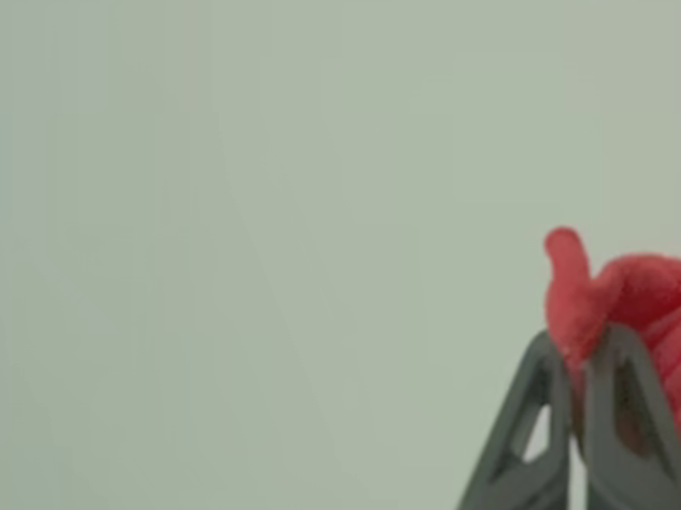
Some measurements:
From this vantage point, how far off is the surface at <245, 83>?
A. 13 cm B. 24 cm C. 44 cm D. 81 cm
C
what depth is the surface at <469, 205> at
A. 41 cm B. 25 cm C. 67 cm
A
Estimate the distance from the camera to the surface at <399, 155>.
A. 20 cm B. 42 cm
B
